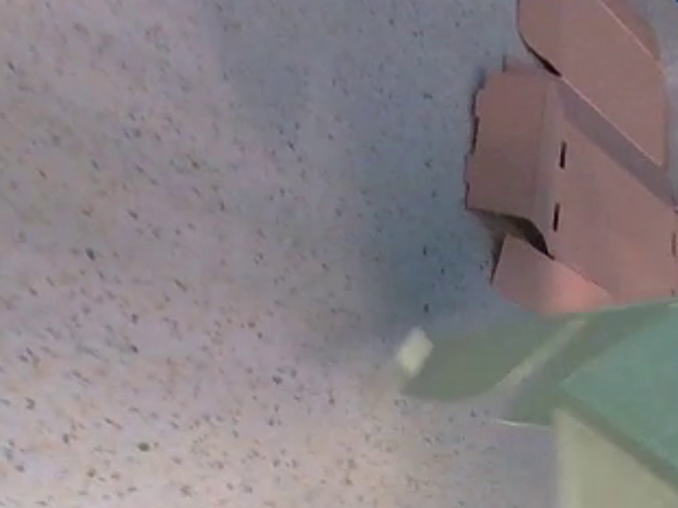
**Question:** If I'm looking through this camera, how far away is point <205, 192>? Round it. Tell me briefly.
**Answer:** Estimated at 14 inches.

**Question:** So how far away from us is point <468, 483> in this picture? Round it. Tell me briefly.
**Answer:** That's 17 inches.

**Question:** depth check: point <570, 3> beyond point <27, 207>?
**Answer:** Yes.

